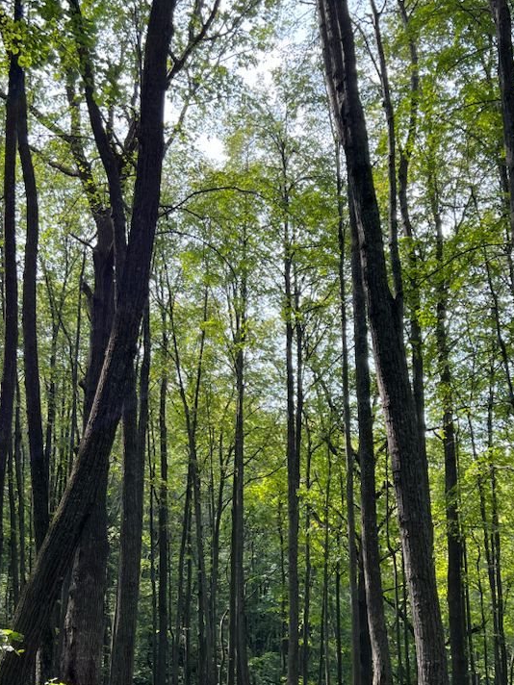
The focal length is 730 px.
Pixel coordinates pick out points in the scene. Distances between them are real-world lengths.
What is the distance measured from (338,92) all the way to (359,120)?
563 mm

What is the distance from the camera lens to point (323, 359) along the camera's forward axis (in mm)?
19776

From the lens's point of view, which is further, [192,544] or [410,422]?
[192,544]

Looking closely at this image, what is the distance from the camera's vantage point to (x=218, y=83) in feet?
36.8

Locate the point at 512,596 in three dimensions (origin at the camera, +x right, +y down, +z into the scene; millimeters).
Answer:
(9971, 9985, 28759)

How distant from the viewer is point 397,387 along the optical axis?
260 inches

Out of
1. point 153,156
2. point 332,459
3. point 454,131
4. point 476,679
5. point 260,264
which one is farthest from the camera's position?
point 476,679

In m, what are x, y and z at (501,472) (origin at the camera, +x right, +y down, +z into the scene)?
(5.57, 2.99, 16.87)

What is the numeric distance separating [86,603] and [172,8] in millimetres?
7959

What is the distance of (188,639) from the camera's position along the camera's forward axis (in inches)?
1013

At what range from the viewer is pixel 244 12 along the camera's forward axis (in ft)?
39.3

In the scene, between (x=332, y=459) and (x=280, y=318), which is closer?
(x=280, y=318)

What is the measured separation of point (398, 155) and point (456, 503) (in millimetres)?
6131

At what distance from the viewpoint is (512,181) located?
7577 millimetres

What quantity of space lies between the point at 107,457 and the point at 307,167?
13006 millimetres

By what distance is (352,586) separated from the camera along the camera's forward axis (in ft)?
53.6

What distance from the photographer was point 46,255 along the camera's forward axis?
19.1 meters

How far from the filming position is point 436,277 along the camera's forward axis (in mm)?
10787

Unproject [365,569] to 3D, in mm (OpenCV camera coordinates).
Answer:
(1442, 3039, 9741)

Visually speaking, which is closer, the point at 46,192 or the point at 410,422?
the point at 410,422

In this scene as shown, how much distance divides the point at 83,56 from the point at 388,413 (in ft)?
14.6

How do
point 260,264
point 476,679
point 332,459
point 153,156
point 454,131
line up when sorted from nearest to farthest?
point 153,156
point 454,131
point 260,264
point 332,459
point 476,679

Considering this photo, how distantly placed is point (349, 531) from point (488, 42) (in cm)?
988
